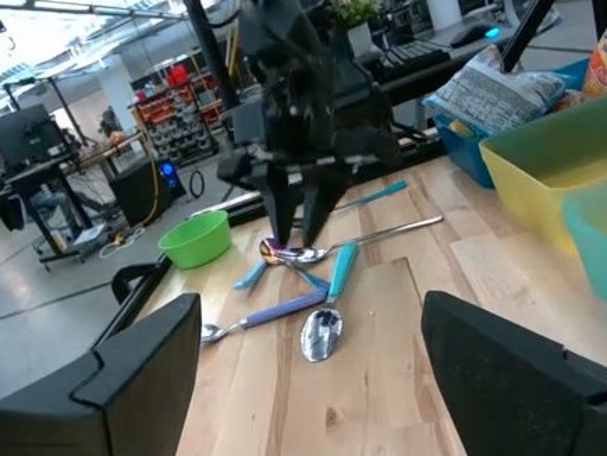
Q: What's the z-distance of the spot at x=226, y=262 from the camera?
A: 0.667 m.
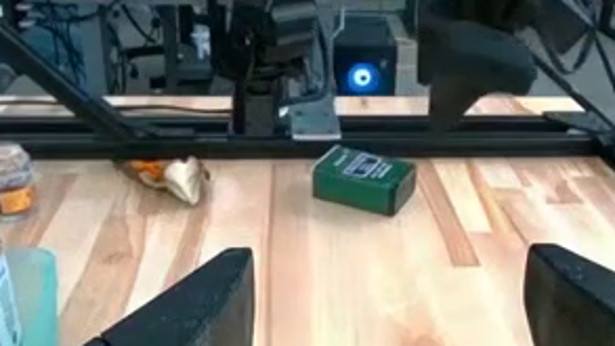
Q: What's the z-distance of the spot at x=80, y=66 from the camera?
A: 1.871 m.
